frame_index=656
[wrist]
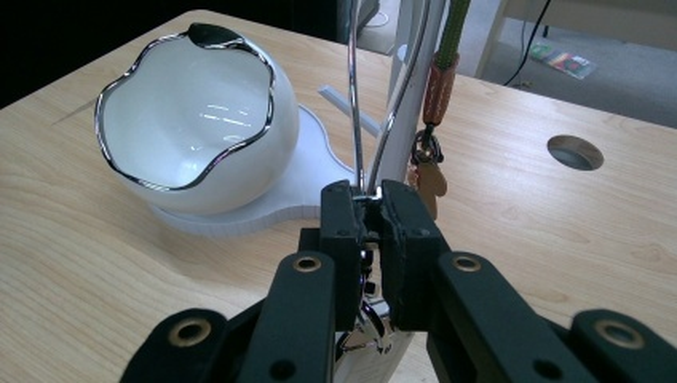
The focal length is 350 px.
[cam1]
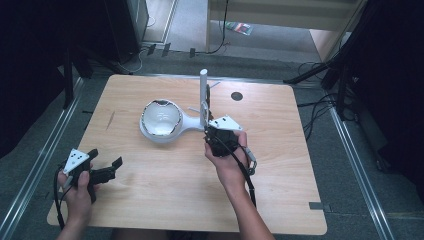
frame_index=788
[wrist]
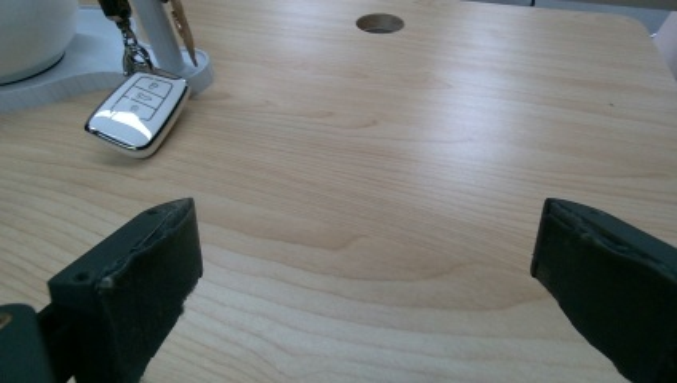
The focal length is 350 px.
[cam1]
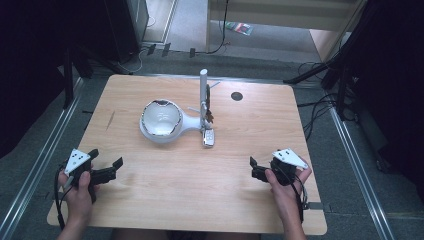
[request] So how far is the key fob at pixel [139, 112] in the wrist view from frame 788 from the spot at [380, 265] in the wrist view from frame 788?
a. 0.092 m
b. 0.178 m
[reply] b
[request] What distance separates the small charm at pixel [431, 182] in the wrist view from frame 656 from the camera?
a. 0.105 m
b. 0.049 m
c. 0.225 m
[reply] c
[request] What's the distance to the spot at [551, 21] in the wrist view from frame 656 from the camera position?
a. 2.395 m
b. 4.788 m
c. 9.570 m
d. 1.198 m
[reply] d
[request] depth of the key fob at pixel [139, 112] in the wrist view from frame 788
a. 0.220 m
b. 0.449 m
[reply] a
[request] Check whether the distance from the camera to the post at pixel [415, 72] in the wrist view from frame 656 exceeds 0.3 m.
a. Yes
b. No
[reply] b
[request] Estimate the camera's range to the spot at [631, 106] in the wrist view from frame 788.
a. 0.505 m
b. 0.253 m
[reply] b
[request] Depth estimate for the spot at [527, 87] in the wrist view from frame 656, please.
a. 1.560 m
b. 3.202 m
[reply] a
